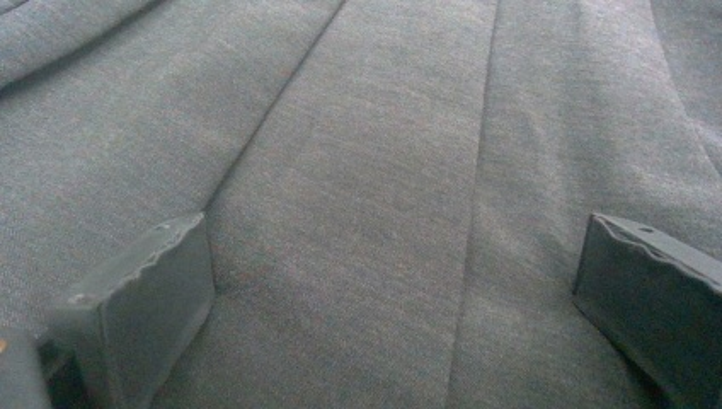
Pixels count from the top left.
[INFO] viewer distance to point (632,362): 7.9 centimeters
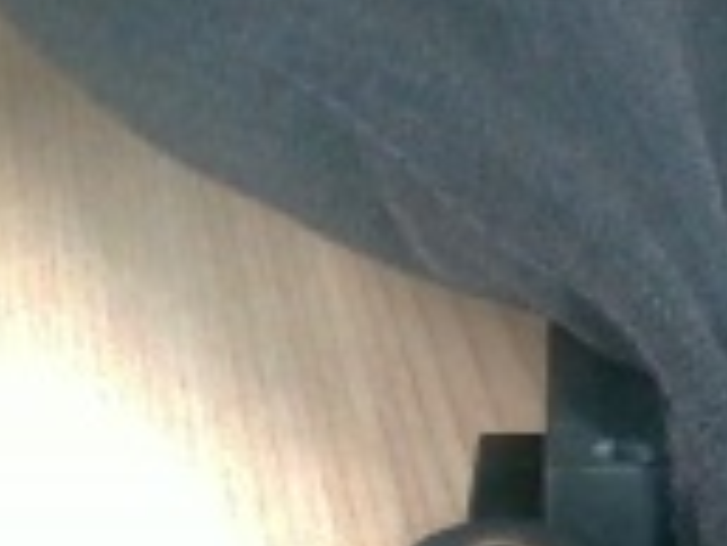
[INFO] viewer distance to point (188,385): 9.8 centimeters
